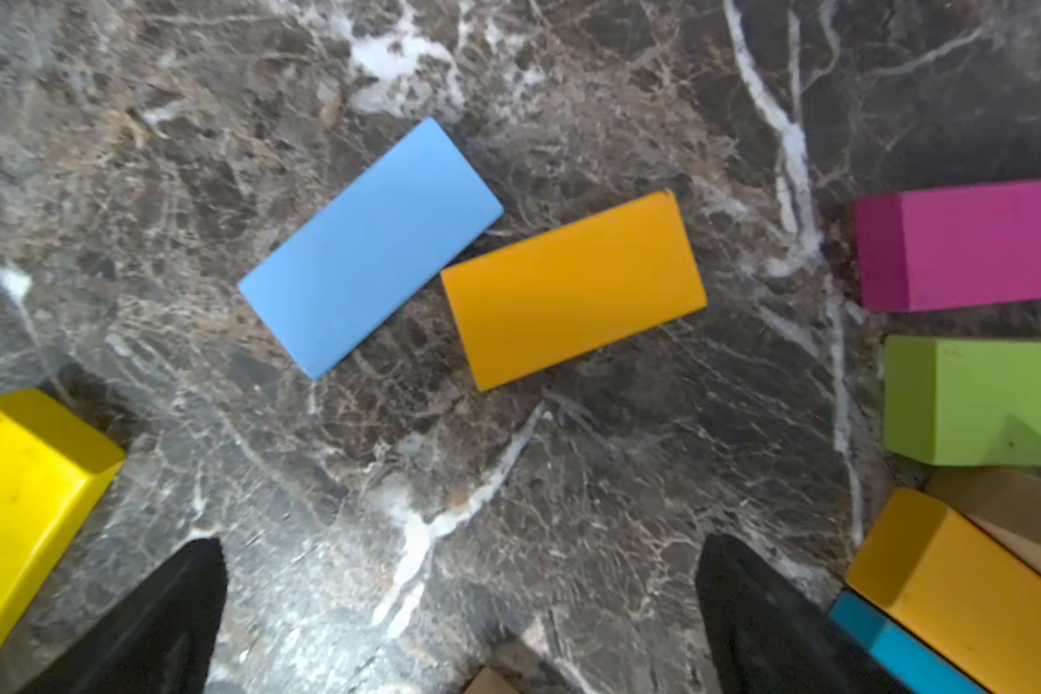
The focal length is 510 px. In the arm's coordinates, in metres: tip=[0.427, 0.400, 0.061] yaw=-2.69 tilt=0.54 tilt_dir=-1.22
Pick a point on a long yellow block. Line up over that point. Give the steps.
Long yellow block: at (958, 590)
Going straight down, the gripper lands at: (446, 489)
Offset right in the picture ~ 0.128 m
Offset up in the picture ~ -0.020 m
Picture right, in the arm's axes = (cos(yaw), sin(yaw)) = (cos(-2.69), sin(-2.69)) = (-0.900, -0.436)
Picture up, in the arm's axes = (-sin(yaw), cos(yaw)) = (0.436, -0.900)
Move = offset right * picture right + offset up * picture up = 0.128 * (-0.900, -0.436) + (-0.020) * (0.436, -0.900) = (-0.124, -0.038) m
Goal = tip + move = (0.427, 0.400) + (-0.124, -0.038) = (0.303, 0.362) m
Distance to move = sqrt((-0.124)**2 + (-0.038)**2) = 0.130 m
Already lined up (within 0.02 m)? 0.130 >= 0.02, so no
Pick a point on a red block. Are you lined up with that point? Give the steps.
Red block: at (1027, 240)
Going straight down, the gripper lands at: (446, 489)
Offset right in the picture ~ 0.147 m
Offset up in the picture ~ 0.062 m
Picture right, in the arm's axes = (cos(yaw), sin(yaw)) = (cos(-2.69), sin(-2.69)) = (-0.900, -0.436)
Picture up, in the arm's axes = (-sin(yaw), cos(yaw)) = (0.436, -0.900)
Move = offset right * picture right + offset up * picture up = 0.147 * (-0.900, -0.436) + 0.062 * (0.436, -0.900) = (-0.105, -0.120) m
Goal = tip + move = (0.427, 0.400) + (-0.105, -0.120) = (0.322, 0.280) m
Distance to move = sqrt((-0.105)**2 + (-0.120)**2) = 0.159 m
Lined up (within 0.02 m)? 0.159 >= 0.02, so no
